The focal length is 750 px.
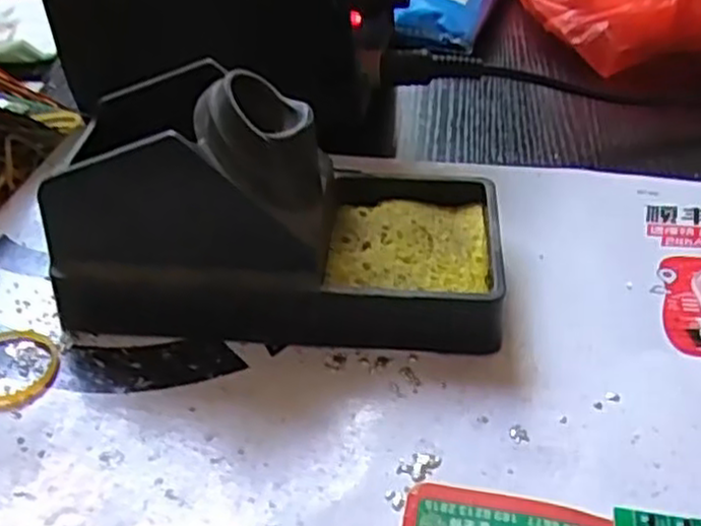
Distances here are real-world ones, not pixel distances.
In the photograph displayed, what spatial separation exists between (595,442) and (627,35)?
0.25 meters

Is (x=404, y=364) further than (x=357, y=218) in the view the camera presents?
No

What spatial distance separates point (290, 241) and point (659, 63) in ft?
0.90

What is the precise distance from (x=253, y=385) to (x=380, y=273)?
0.06 metres

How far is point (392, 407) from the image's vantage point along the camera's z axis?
0.23 m

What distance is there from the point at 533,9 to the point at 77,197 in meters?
0.31

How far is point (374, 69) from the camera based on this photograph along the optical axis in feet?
1.12

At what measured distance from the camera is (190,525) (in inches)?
7.94

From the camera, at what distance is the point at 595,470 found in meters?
0.21

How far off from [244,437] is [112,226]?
0.08m

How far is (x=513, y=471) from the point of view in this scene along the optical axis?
21.5 cm

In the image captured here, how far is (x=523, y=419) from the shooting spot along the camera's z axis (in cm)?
23.1

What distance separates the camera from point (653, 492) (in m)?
0.21

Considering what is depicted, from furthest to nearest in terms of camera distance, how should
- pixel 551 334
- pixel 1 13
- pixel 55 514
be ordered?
pixel 1 13
pixel 551 334
pixel 55 514

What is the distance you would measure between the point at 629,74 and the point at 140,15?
25.9 centimetres

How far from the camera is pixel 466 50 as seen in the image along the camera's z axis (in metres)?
0.42

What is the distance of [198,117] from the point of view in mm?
230

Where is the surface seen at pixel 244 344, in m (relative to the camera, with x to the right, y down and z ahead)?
(-0.036, 0.028, 0.255)

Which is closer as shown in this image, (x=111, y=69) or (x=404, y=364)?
(x=404, y=364)

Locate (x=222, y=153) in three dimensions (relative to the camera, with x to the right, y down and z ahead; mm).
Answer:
(-38, -33, 224)

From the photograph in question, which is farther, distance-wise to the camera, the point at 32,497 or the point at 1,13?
the point at 1,13

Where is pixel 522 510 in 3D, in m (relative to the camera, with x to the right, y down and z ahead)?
(0.045, 0.065, 0.196)

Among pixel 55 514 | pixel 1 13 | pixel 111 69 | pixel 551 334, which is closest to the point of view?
pixel 55 514
